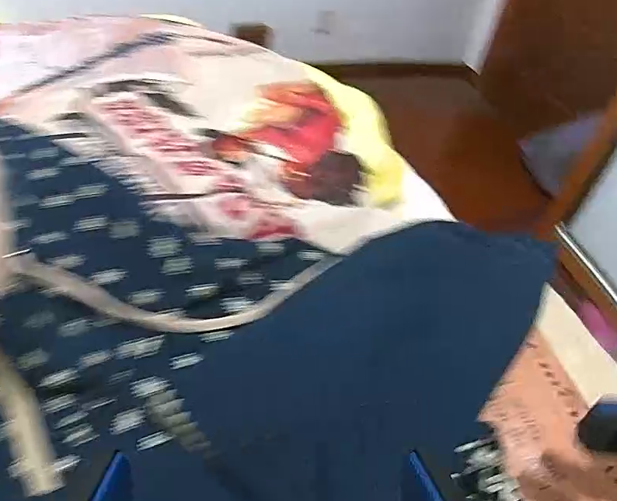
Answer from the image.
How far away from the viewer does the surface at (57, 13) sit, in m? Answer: 1.127
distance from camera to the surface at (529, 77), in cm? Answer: 185.7
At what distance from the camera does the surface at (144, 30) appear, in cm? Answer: 56.4
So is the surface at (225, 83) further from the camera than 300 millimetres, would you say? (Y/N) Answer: Y
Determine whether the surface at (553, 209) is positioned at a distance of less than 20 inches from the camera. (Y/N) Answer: N
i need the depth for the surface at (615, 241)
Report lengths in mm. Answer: 1126
